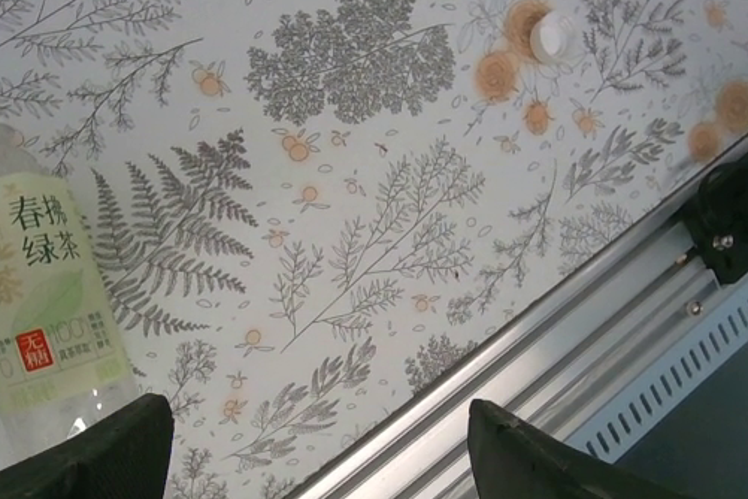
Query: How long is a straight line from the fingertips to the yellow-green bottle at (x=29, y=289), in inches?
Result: Looks like 6.3 inches.
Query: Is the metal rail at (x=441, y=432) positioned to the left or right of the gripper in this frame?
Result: Right, judging by the image.
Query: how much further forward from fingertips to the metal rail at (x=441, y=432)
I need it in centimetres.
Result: 11.2 centimetres more.
